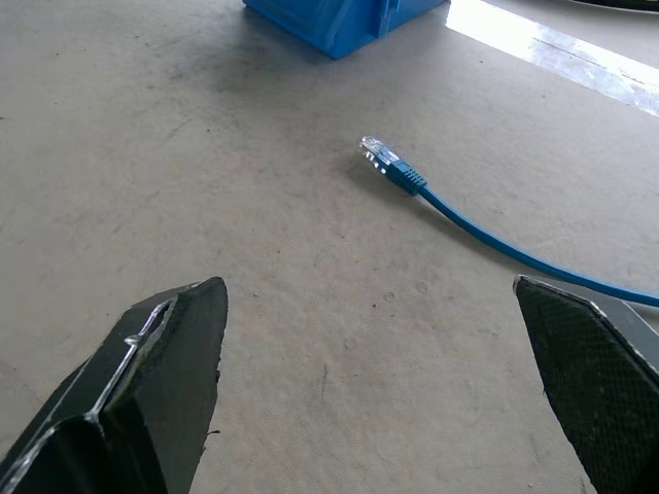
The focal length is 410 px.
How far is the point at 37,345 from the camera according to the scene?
146 millimetres

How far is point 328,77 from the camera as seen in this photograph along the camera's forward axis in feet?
0.836

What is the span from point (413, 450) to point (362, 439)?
0.057ft

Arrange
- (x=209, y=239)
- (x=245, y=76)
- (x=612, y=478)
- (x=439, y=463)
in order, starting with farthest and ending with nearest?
(x=245, y=76) > (x=209, y=239) > (x=439, y=463) > (x=612, y=478)

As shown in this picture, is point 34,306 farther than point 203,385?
Yes

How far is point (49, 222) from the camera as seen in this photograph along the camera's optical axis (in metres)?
0.177

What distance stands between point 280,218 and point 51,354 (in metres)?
0.104

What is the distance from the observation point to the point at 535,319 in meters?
0.092

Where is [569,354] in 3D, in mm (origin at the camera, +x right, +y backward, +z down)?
(48, -78, 21)

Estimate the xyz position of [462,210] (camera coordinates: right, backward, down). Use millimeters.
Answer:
(69, -201, -18)

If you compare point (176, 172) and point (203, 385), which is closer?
point (203, 385)

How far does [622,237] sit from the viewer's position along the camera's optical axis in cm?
19.7

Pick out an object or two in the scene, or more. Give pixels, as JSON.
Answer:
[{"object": "clear plug", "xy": [378, 151]}]

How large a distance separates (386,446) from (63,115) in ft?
0.767

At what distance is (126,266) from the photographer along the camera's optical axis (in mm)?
169

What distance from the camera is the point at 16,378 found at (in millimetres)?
139

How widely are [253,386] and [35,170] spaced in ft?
0.508

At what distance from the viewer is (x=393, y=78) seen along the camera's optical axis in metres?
0.262
